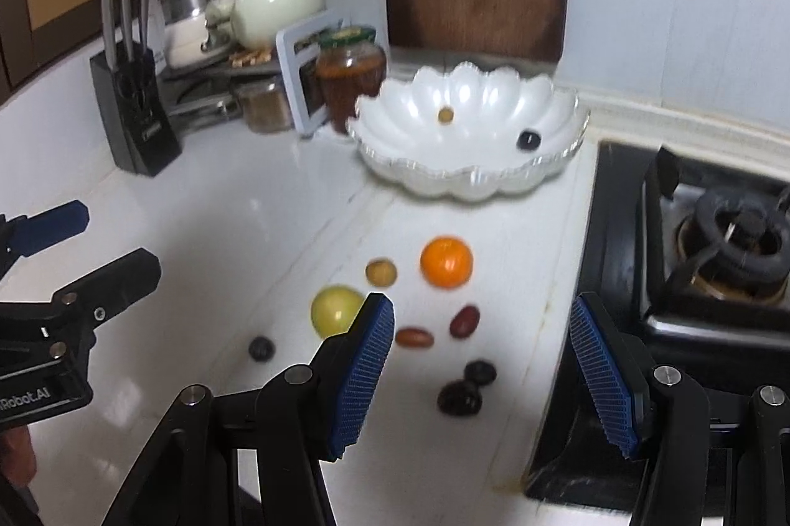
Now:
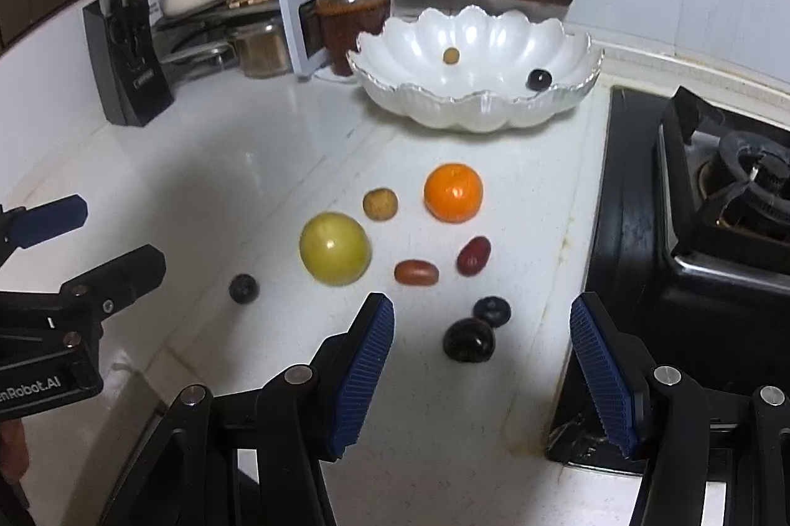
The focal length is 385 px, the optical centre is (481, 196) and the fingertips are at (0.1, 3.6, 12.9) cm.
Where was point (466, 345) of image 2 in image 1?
[457, 402]
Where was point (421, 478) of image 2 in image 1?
[417, 512]
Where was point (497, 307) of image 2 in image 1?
[484, 370]
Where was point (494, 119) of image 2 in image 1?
[485, 188]
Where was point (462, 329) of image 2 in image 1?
[453, 390]
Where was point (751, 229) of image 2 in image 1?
[727, 284]
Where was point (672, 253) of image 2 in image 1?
[645, 316]
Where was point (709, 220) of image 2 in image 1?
[679, 285]
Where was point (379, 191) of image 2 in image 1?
[379, 262]
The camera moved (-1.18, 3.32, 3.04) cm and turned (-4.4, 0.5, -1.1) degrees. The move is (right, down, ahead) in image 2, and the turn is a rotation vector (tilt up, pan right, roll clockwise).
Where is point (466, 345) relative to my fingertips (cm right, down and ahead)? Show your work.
Same point in image 1: (457, 402)
Lens distortion: too large to triangulate
Estimated depth ≈ 19.8 cm
Right of the camera ≈ -0.8 cm
Down from the camera ≈ 8.1 cm
From the fingertips = (right, down, depth) − fingertips = (-0.8, 8.1, 19.8) − (0.1, 3.6, 12.9) = (-0.9, 4.5, 6.9) cm
Would the fingertips close on that exact spot? no
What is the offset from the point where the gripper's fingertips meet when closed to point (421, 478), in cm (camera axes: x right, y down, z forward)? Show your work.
Same point in image 1: (417, 512)
Lens distortion: too large to triangulate
Estimated depth ≈ 15.7 cm
Right of the camera ≈ -3.1 cm
Down from the camera ≈ 14.5 cm
From the fingertips = (right, down, depth) − fingertips = (-3.1, 14.5, 15.7) − (0.1, 3.6, 12.9) = (-3.2, 10.9, 2.8) cm
Would the fingertips close on that exact spot? no
